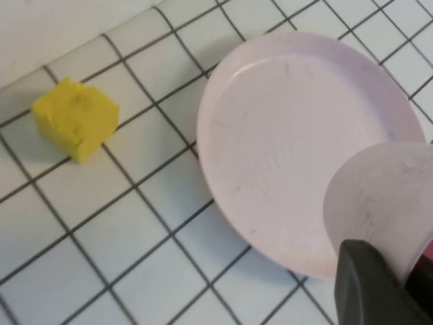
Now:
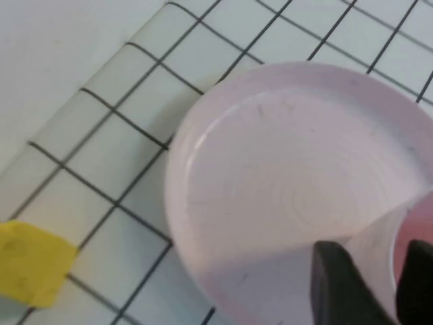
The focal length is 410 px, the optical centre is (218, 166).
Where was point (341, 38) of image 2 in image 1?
[364, 33]
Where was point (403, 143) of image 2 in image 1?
[387, 128]
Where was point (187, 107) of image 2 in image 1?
[228, 47]
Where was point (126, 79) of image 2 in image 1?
[185, 8]
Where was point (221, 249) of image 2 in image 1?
[228, 162]
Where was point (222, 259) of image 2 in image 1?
[227, 169]
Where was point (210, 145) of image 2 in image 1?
[240, 82]
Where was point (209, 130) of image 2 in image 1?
[242, 70]
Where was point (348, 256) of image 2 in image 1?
on the gripper
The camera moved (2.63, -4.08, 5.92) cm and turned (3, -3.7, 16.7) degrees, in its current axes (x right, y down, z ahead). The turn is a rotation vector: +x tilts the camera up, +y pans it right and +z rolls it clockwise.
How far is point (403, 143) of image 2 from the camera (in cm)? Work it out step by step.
In image 1: (387, 128)
Lens distortion: small
Corrected for the turn = (387, 128) rotated by (-3, 3.7, -16.7) degrees = (402, 97)
Parallax in y = 97 - 143 = -46 px
Pixels from centre = 97 - 166 = -69 px
Depth = (focal length · move down - pixels from centre · move ahead) / parallax = (410 · (-4.08) - (-69) · 5.92) / (-46) = (-1672.8 - (-408.48)) / (-46) = -1264.32 / (-46) = 27.5 cm
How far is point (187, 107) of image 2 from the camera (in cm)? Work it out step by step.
In image 1: (228, 47)
Lens distortion: small
Corrected for the turn = (228, 47) rotated by (-3, 3.7, -16.7) degrees = (223, 68)
Parallax in y = 68 - 107 = -39 px
Pixels from centre = 68 - 166 = -98 px
Depth = (focal length · move down - pixels from centre · move ahead) / parallax = (410 · (-4.08) - (-98) · 5.92) / (-39) = (-1672.8 - (-580.16)) / (-39) = -1092.64 / (-39) = 28.0 cm
